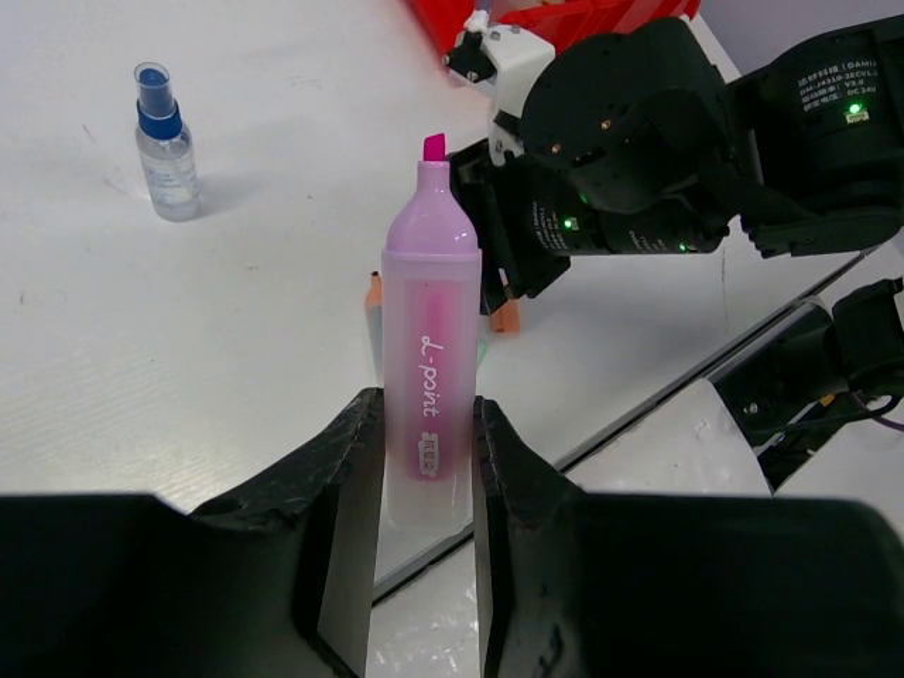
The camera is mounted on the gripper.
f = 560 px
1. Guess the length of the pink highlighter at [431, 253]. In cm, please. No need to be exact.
Maybe 10 centimeters.
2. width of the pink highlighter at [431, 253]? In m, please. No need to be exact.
About 0.02 meters, judging by the image.
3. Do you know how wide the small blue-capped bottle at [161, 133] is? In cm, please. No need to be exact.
3 centimeters, roughly.
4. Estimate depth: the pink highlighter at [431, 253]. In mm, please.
120 millimeters from the camera.
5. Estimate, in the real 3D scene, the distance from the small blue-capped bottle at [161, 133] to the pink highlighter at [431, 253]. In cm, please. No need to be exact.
I'd say 28 centimeters.
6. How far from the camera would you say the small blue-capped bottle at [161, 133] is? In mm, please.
Somewhere near 318 millimeters.
